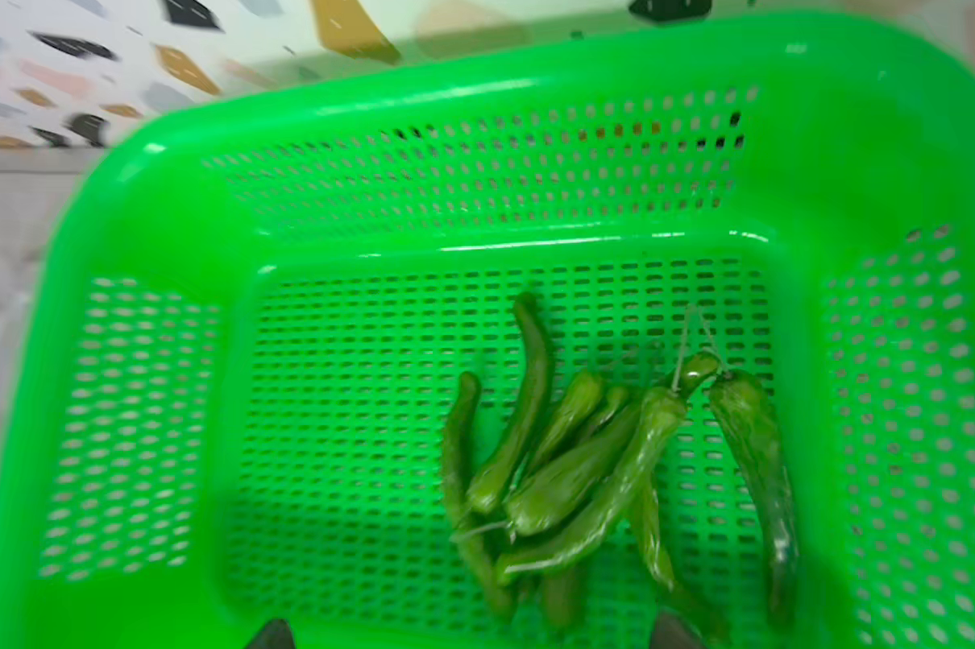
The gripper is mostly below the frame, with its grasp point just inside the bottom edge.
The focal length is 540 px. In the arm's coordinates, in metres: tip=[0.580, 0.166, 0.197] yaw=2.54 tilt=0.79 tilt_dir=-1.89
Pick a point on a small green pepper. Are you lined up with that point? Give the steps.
Small green pepper: at (492, 480)
Where the gripper would land if lowered straight down: (572, 567)
Offset right in the picture ≈ -0.034 m
Offset up in the picture ≈ 0.034 m
Picture right, in the arm's axes = (cos(yaw), sin(yaw)) = (cos(2.54), sin(2.54)) = (-0.824, 0.566)
Picture up, in the arm's axes = (-sin(yaw), cos(yaw)) = (-0.566, -0.824)
Move = offset right × picture right + offset up × picture up = -0.034 × (-0.824, 0.566) + 0.034 × (-0.566, -0.824) = (0.009, -0.047) m
Goal = tip + move = (0.580, 0.166) + (0.009, -0.047) = (0.589, 0.119) m
Distance to move = √(0.009² + (-0.047)²) = 0.048 m
Lined up (within 0.02 m)? 0.048 ≥ 0.02, so no
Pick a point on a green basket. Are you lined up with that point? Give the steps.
Green basket: at (782, 171)
Where the gripper would land if lowered straight down: (572, 567)
Offset right in the picture ≈ 0.095 m
Offset up in the picture ≈ 0.146 m
Picture right, in the arm's axes = (cos(yaw), sin(yaw)) = (cos(2.54), sin(2.54)) = (-0.824, 0.566)
Picture up, in the arm's axes = (-sin(yaw), cos(yaw)) = (-0.566, -0.824)
Move = offset right × picture right + offset up × picture up = 0.095 × (-0.824, 0.566) + 0.146 × (-0.566, -0.824) = (-0.161, -0.067) m
Goal = tip + move = (0.580, 0.166) + (-0.161, -0.067) = (0.419, 0.099) m
Distance to move = √((-0.161)² + (-0.067)²) = 0.174 m
Lined up (within 0.02 m)? 0.174 ≥ 0.02, so no
